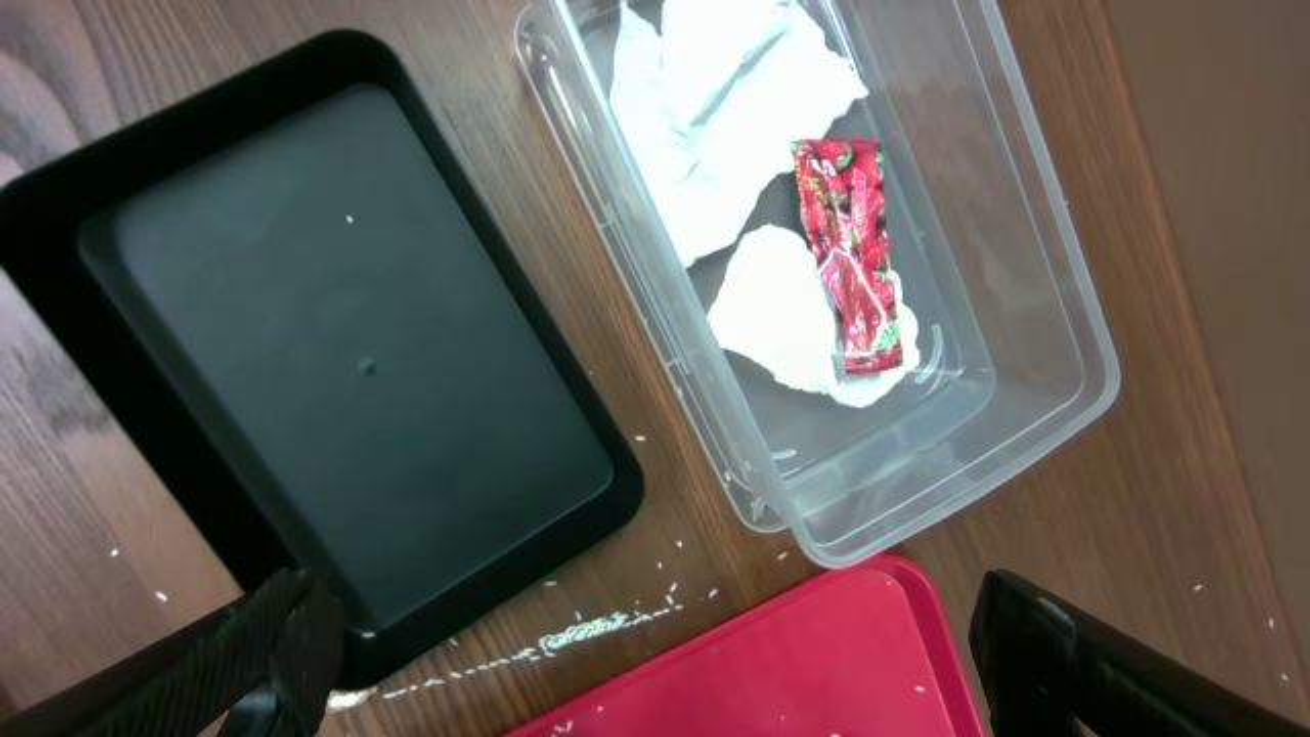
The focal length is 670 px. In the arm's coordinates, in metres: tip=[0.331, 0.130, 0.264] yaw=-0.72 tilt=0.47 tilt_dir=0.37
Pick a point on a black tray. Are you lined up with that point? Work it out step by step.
Black tray: at (338, 347)
Going straight down, the gripper lands at: (539, 409)
Error right in the image ≈ -0.103 m
Error up in the image ≈ 0.034 m
Image right, in the arm's axes = (cos(yaw), sin(yaw)) = (cos(-0.72), sin(-0.72)) = (0.752, -0.659)
Image up, in the arm's axes = (-sin(yaw), cos(yaw)) = (0.659, 0.752)
Move = error right × image right + error up × image up = -0.103 × (0.752, -0.659) + 0.034 × (0.659, 0.752) = (-0.055, 0.093) m
Goal = tip + move = (0.331, 0.130) + (-0.055, 0.093) = (0.276, 0.223) m
Distance to move = √((-0.055)² + 0.093²) = 0.108 m
Lined up (within 0.02 m)? 0.108 ≥ 0.02, so no
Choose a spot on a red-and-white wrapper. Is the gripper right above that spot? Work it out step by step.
Red-and-white wrapper: at (848, 256)
Going straight down, the gripper lands at: (539, 409)
Error right in the image ≈ 0.169 m
Error up in the image ≈ 0.086 m
Image right, in the arm's axes = (cos(yaw), sin(yaw)) = (cos(-0.72), sin(-0.72)) = (0.752, -0.659)
Image up, in the arm's axes = (-sin(yaw), cos(yaw)) = (0.659, 0.752)
Move = error right × image right + error up × image up = 0.169 × (0.752, -0.659) + 0.086 × (0.659, 0.752) = (0.184, -0.047) m
Goal = tip + move = (0.331, 0.130) + (0.184, -0.047) = (0.515, 0.083) m
Distance to move = √(0.184² + (-0.047)²) = 0.190 m
Lined up (within 0.02 m)? 0.190 ≥ 0.02, so no
